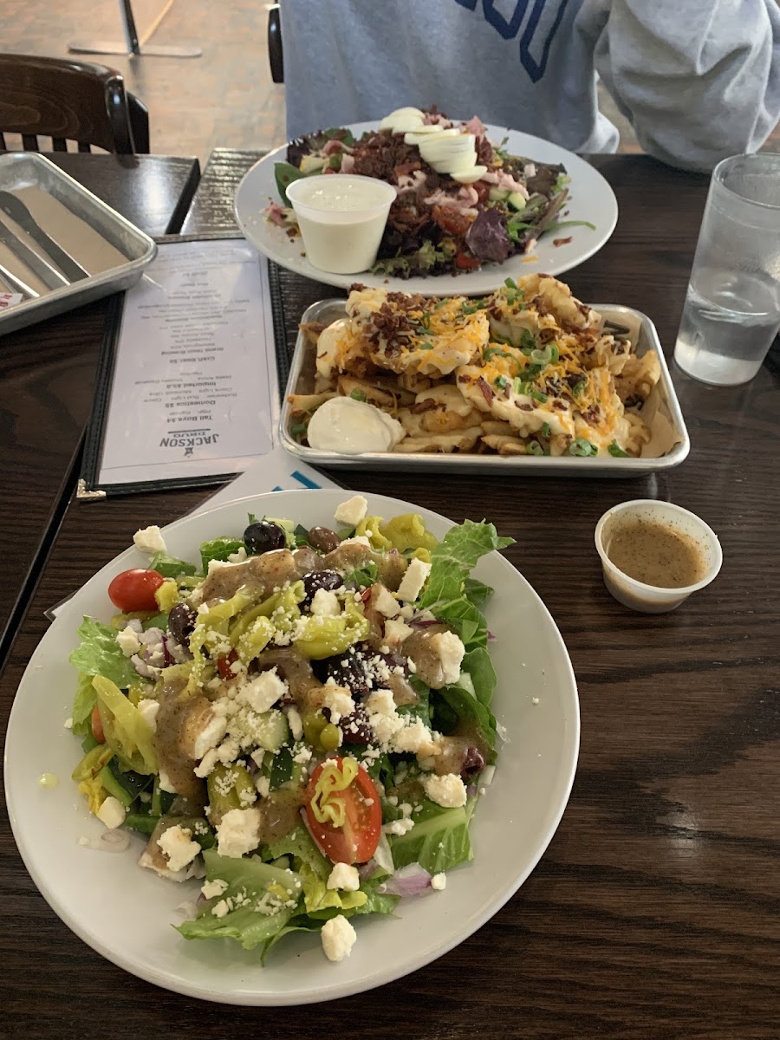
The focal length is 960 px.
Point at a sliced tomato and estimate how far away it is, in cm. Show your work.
Location: (354, 820)
Endpoints: (342, 758), (352, 862)
Apparent size = √((352 - 342)² + (862 - 758)²) = 104 px
Real size ≈ 4.2 cm
Distance = focal length × real size / apparent size = 960 × 4.2 / 104 = 38.8 cm
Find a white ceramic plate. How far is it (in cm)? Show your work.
Location: (447, 285)
Endpoints: (241, 229), (615, 219)
Apparent size = √((615 - 241)² + (229 - 219)²) = 374 px
Real size ≈ 28.6 cm
Distance = focal length × real size / apparent size = 960 × 28.6 / 374 = 73.4 cm
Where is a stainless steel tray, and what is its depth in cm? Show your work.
Location: (497, 462)
Endpoints: (282, 415), (685, 425)
Apparent size = √((685 - 282)² + (425 - 415)²) = 403 px
Real size ≈ 23.0 cm
Distance = focal length × real size / apparent size = 960 × 23.0 / 403 = 54.8 cm
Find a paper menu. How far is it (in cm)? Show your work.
Location: (193, 368)
Endpoints: (162, 480), (224, 241)
Apparent size = √((224 - 162)² + (480 - 241)²) = 247 px
Real size ≈ 16.9 cm
Distance = focal length × real size / apparent size = 960 × 16.9 / 247 = 65.7 cm
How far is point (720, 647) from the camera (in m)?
0.49
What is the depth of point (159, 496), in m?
0.56
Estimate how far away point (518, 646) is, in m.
0.45
